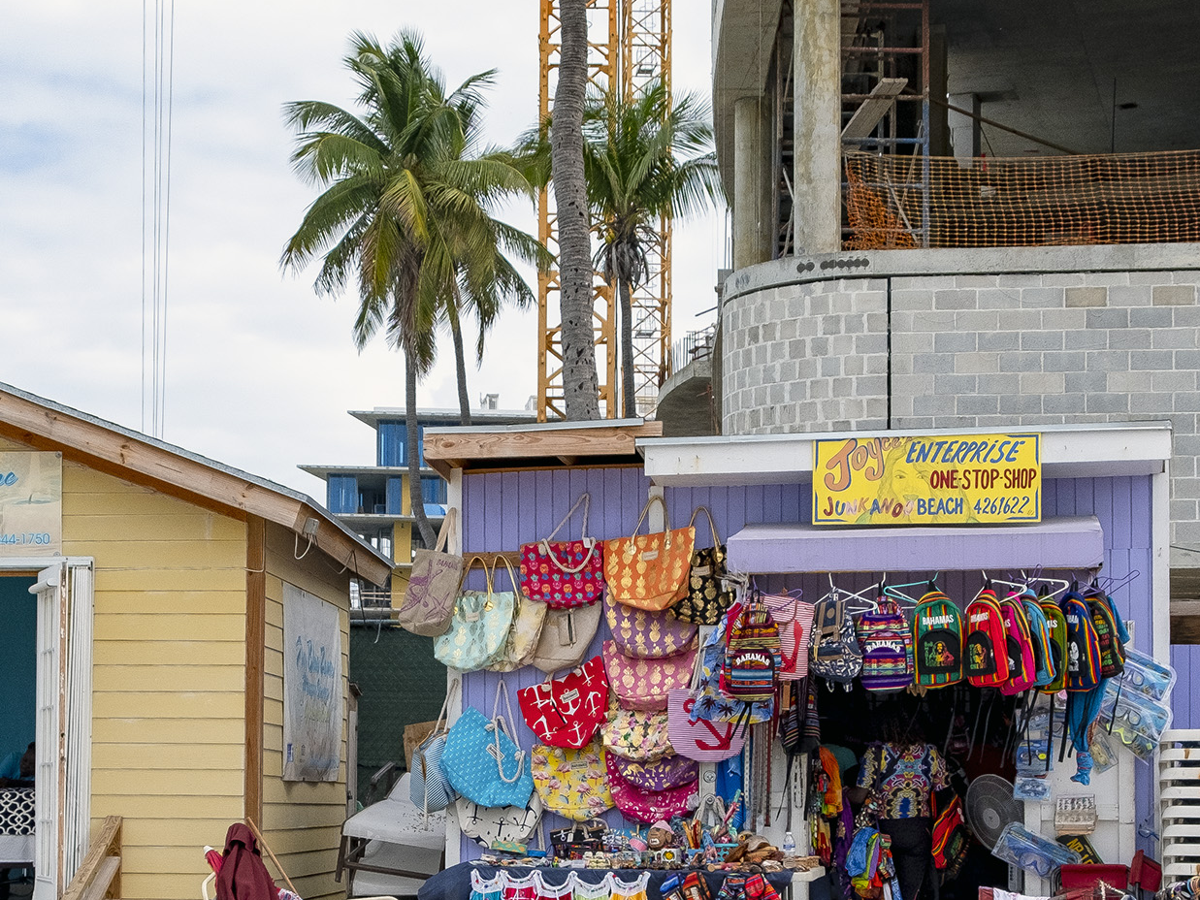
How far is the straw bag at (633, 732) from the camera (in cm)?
1103.9
